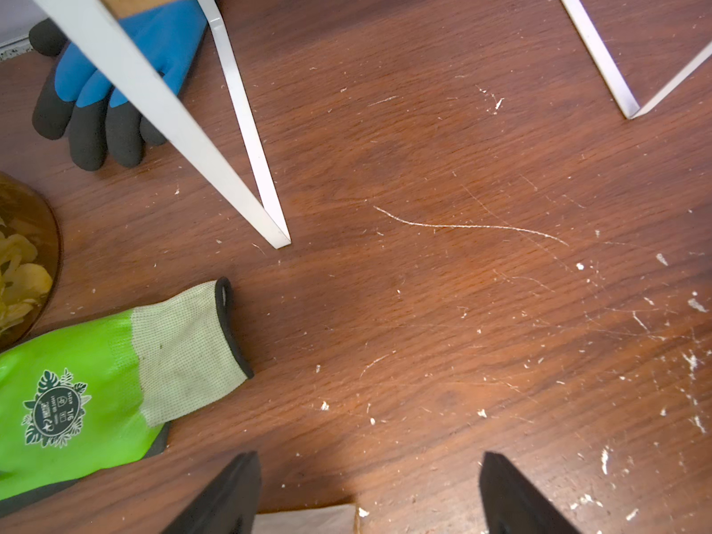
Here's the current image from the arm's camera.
Find the gripper displacement, left-right and up-down in the camera view, that aligns it with the blue glove at (109, 127).
Answer: left 7.1 inches / up 3.4 inches
How big is the sideways gap from the hand to the green glove at (62, 410), and which way?
Answer: left 7.5 inches
How far does the green glove at (62, 410) lie from the point of view of this shot?
Answer: 7.5 inches
